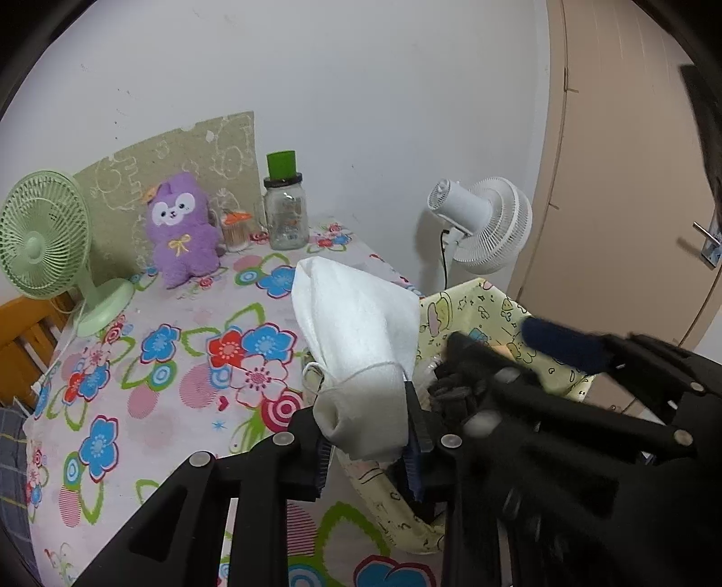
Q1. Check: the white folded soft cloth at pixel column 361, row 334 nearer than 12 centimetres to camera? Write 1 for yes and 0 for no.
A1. 1

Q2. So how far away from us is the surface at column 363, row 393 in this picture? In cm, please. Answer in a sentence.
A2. The surface at column 363, row 393 sits about 8.5 centimetres away.

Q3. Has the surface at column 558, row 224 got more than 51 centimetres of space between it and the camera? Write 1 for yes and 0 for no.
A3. 1

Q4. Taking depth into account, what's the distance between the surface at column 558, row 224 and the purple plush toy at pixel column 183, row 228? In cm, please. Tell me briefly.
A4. approx 120.4 centimetres

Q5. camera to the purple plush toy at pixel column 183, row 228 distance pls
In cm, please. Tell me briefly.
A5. Somewhere near 39.7 centimetres.

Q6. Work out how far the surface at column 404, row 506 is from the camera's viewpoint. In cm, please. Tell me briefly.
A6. About 11.3 centimetres from the camera.

